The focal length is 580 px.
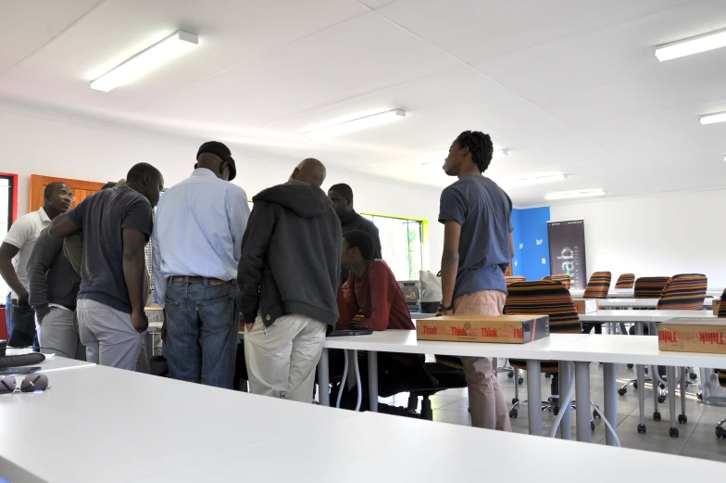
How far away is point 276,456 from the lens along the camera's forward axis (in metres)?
0.74

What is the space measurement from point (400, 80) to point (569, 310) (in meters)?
2.68

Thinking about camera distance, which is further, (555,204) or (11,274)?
(555,204)

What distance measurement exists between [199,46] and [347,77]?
1240mm

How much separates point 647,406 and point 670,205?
30.1 feet

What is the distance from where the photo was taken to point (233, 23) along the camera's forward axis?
3.74 metres

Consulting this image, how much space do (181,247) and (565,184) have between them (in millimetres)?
9470

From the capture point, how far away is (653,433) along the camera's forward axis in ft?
11.2

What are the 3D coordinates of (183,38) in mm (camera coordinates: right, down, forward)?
(-1193, -1350, 3861)

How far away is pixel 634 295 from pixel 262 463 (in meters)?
6.43

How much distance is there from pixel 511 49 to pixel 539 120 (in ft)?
7.07

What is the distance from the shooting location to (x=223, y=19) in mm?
3689

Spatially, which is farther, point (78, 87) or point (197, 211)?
point (78, 87)

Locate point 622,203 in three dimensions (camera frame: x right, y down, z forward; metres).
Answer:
(5.60, -0.82, 12.51)

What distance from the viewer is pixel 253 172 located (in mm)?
7574

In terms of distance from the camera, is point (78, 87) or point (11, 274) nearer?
point (11, 274)

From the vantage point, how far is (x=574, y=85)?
16.8ft

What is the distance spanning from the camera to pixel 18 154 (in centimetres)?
532

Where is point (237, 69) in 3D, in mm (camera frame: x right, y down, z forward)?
(-985, -1352, 4551)

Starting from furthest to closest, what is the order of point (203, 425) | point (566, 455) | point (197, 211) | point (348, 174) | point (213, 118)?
point (348, 174) → point (213, 118) → point (197, 211) → point (203, 425) → point (566, 455)

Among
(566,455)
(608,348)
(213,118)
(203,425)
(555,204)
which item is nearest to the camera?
(566,455)

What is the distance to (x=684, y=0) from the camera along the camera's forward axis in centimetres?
358

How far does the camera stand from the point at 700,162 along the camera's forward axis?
8.90 metres
